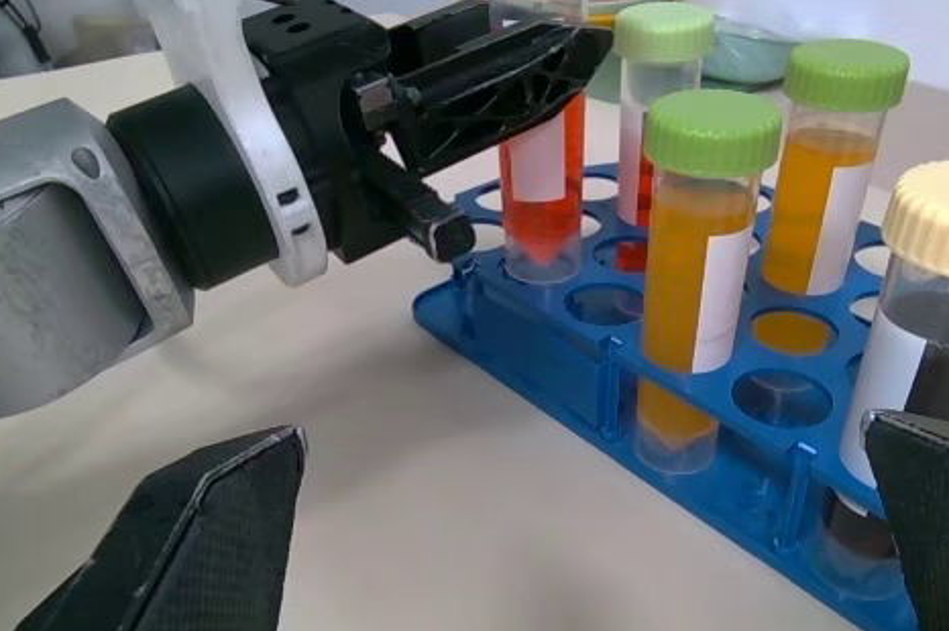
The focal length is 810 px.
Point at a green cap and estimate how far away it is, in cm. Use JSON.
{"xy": [835, 74], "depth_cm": 23.1}
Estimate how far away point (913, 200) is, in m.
0.167
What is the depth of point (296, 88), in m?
0.193
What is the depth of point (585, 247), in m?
0.304
